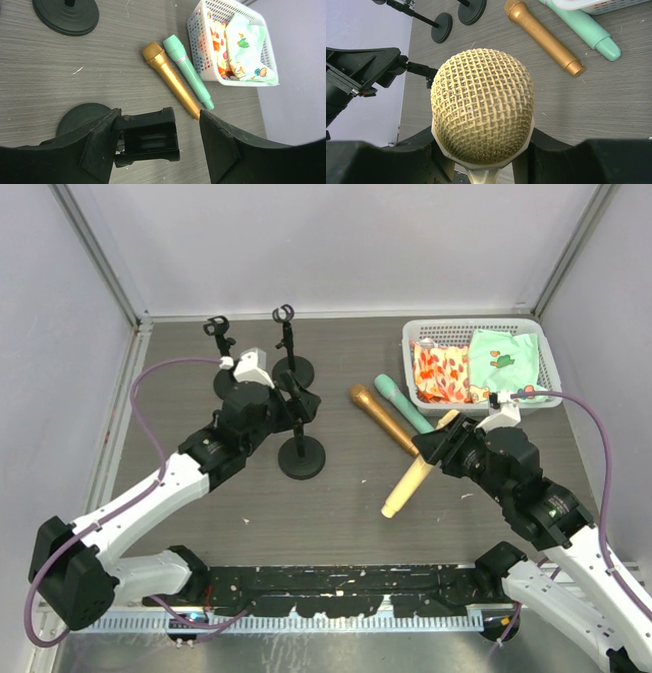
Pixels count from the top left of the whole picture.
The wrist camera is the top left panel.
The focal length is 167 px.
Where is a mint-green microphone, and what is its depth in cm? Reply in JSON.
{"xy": [188, 71], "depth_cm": 43.6}
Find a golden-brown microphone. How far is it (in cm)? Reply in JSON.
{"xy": [169, 76], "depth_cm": 39.5}
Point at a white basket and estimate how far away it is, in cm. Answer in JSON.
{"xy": [194, 42], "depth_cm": 47.0}
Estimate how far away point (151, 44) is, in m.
0.369
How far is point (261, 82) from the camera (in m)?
0.510
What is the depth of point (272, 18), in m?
0.664
